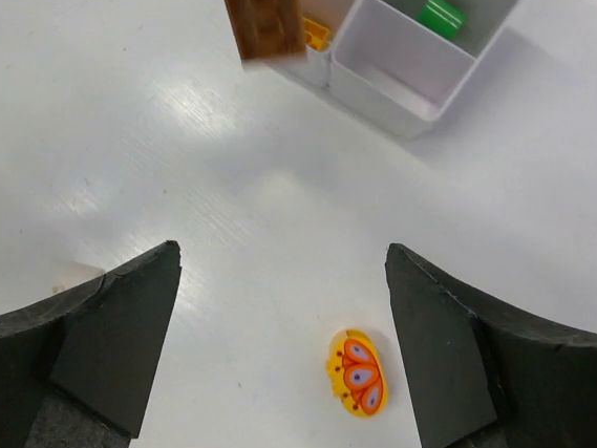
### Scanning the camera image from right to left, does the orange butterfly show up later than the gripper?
no

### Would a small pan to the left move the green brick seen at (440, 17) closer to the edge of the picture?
yes

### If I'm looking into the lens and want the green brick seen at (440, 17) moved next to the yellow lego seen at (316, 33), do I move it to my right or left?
right

